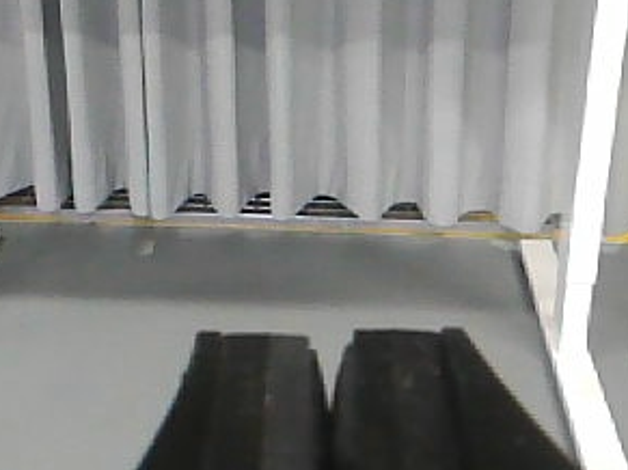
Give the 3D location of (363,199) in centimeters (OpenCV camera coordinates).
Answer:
(9.8, -7.0, 210.5)

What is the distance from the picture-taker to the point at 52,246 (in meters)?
2.076

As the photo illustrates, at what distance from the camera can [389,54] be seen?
6.503 feet

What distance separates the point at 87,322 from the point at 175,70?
500mm

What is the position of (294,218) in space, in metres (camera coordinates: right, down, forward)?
(-0.039, -0.033, 2.132)

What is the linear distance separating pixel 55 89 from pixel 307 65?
485 millimetres

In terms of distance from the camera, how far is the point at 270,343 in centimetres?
11.3

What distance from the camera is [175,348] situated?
177.2 cm

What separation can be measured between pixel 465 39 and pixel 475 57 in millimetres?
49

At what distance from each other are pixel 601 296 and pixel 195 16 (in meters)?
0.899

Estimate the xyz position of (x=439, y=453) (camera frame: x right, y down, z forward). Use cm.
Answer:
(1.1, 1.9, 9.4)

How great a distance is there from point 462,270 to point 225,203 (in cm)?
48.3

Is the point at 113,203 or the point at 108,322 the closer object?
the point at 108,322

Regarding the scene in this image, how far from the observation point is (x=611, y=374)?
1724 millimetres

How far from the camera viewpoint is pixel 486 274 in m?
2.013

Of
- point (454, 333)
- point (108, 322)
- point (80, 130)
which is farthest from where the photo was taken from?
point (80, 130)

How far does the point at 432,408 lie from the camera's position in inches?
3.96

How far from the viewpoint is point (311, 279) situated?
1978 mm

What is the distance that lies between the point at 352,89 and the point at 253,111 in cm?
20.3

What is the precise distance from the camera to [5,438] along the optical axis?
1.584 meters

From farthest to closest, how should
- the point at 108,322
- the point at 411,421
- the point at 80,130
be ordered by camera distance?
the point at 80,130, the point at 108,322, the point at 411,421

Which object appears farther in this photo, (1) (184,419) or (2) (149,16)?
(2) (149,16)

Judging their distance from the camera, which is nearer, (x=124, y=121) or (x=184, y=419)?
(x=184, y=419)
